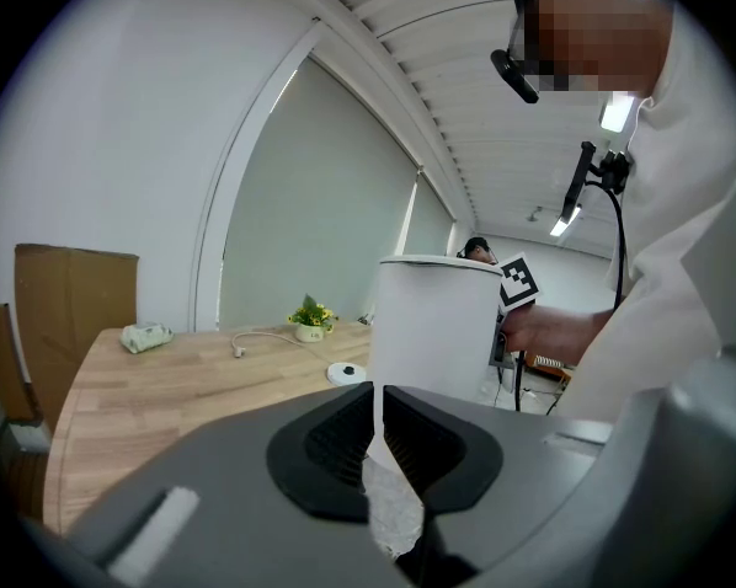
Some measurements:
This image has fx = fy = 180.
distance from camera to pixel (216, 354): 513 millimeters
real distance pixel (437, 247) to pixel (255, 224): 3091 millimeters
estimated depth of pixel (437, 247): 3314 millimeters
